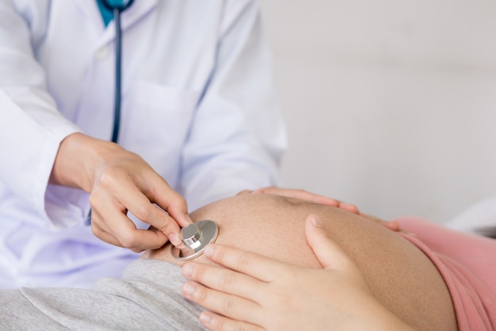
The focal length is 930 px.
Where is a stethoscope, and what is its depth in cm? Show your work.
Pixel: (195, 239)
Endpoints: (174, 257), (215, 222)
Size in pixels = sqrt((215 - 174)^2 + (257 - 222)^2) = 54 px
Physical size: about 4.5 cm
Depth = focal length * physical size / size in pixels = 930 * 4.5 / 54 = 77.5 cm
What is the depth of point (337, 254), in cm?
75.7
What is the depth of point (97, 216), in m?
0.794
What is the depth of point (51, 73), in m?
0.991
